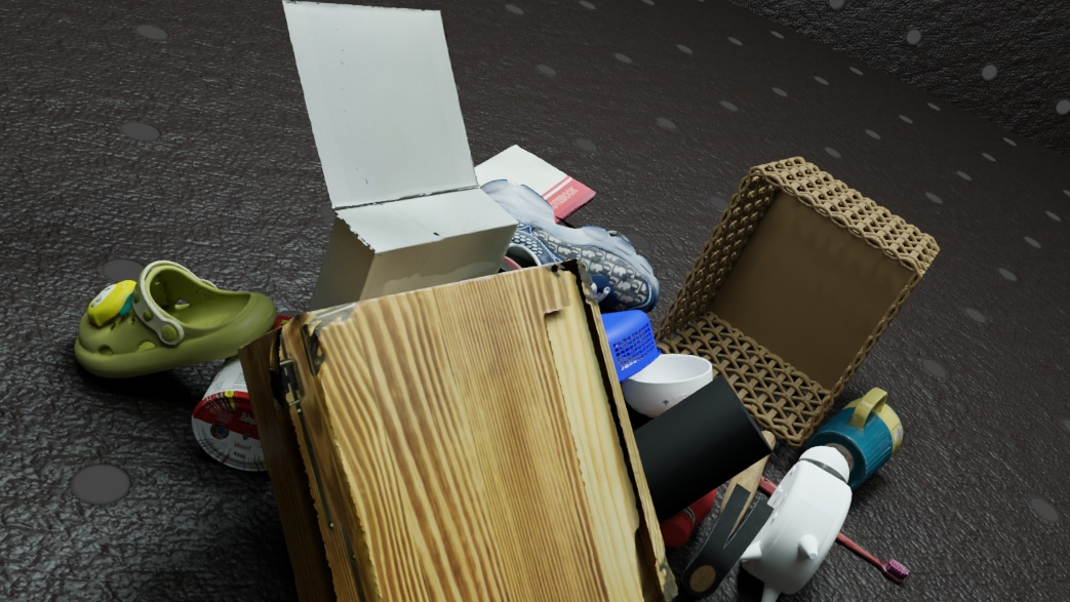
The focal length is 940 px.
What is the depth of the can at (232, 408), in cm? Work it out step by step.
Opposite edges: (230, 359), (258, 472)
Physical size across the line of sight ~ 10.3 cm
Apparent size = sqrt((258 - 230)**2 + (472 - 359)**2) = 116 px
Depth = focal length * physical size / apparent size = 940 * 10.3 / 116 = 83.5 cm
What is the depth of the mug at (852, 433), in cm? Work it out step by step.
Opposite edges: (819, 446), (878, 387)
Physical size across the line of sight ~ 9.8 cm
Apparent size = sqrt((878 - 819)**2 + (446 - 387)**2) = 83 px
Depth = focal length * physical size / apparent size = 940 * 9.8 / 83 = 111.0 cm
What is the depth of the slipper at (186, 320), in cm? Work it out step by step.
Opposite edges: (73, 345), (274, 304)
Physical size across the line of sight ~ 17.7 cm
Apparent size = sqrt((274 - 73)**2 + (345 - 304)**2) = 205 px
Depth = focal length * physical size / apparent size = 940 * 17.7 / 205 = 81.2 cm
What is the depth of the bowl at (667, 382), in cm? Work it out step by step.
Opposite edges: (629, 407), (704, 358)
Physical size across the line of sight ~ 10.2 cm
Apparent size = sqrt((704 - 629)**2 + (407 - 358)**2) = 90 px
Depth = focal length * physical size / apparent size = 940 * 10.2 / 90 = 106.5 cm
